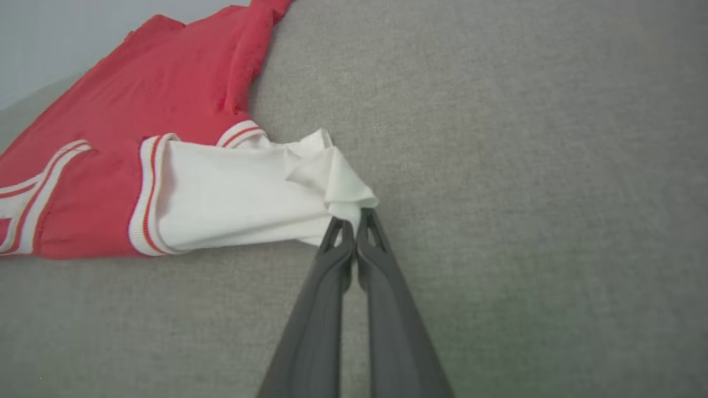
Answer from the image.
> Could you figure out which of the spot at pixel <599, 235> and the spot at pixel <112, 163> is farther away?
The spot at pixel <112, 163>.
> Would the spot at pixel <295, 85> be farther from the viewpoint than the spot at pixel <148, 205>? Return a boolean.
True
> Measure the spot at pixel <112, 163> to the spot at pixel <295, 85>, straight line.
12.5 centimeters.
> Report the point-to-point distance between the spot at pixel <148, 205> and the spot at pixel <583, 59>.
25.6 centimeters.
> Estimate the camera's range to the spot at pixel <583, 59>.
15.5 centimeters.
